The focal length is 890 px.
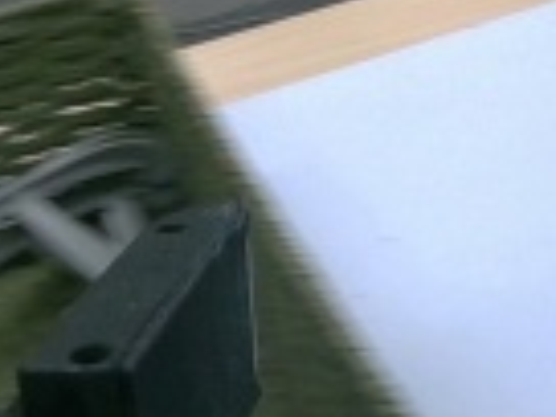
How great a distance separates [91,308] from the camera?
83mm

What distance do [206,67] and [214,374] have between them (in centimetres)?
50.5

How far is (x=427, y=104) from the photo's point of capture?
0.499 metres

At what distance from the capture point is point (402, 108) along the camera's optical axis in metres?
0.499

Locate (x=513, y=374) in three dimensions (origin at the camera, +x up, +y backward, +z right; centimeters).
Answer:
(-6.9, -36.2, 9.8)

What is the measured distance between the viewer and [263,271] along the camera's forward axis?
29.4 centimetres

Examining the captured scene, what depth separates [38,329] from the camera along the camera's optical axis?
0.406 metres

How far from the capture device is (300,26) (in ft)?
2.000

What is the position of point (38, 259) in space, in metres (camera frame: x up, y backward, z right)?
(-0.023, -0.435, -0.106)

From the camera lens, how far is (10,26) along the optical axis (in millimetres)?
382

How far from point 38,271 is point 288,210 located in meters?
0.117

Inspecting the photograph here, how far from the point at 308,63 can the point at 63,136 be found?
0.651 ft

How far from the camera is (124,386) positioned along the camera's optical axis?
0.073 m

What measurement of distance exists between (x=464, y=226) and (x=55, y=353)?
36.6 cm

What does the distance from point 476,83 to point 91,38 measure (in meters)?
0.222

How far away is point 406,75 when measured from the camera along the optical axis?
0.521 metres

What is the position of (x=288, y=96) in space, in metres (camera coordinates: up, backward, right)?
(0.065, -0.519, 0.008)

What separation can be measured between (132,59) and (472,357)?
19.7cm
